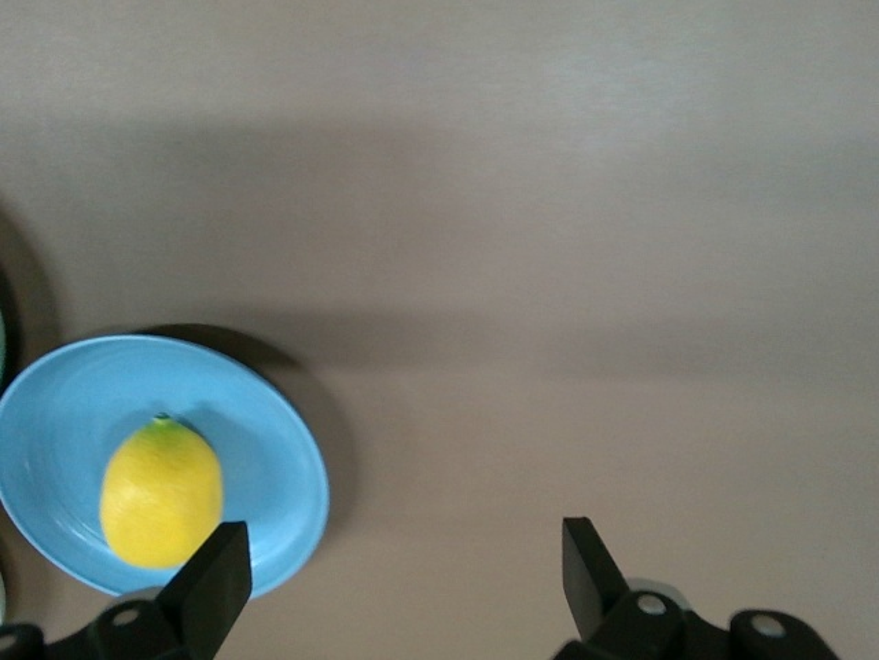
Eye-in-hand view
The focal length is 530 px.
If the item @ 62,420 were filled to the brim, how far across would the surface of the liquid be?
Approx. 18 centimetres

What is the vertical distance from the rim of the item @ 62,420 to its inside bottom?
Approx. 2 centimetres

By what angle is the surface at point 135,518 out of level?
Approx. 8 degrees

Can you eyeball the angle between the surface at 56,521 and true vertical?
Approx. 71 degrees

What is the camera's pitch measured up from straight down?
Approx. 21 degrees

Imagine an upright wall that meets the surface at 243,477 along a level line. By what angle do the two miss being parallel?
Approx. 87 degrees

